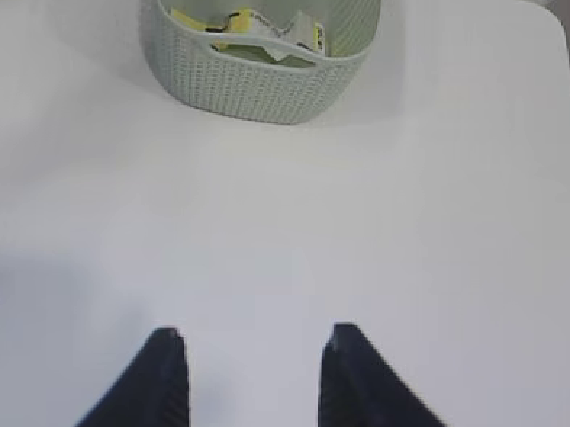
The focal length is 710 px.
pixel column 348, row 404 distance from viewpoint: 95 millimeters.
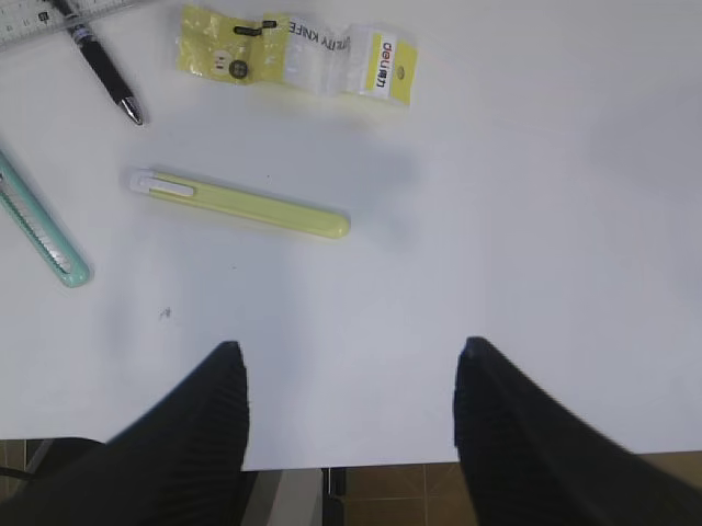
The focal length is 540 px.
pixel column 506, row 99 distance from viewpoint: 328 millimeters.
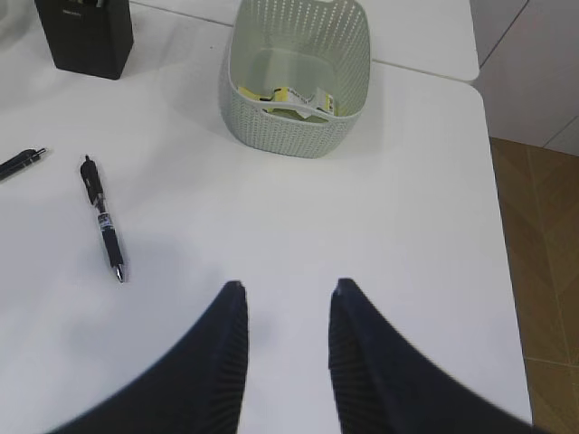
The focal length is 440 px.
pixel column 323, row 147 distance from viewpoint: 496 millimeters.
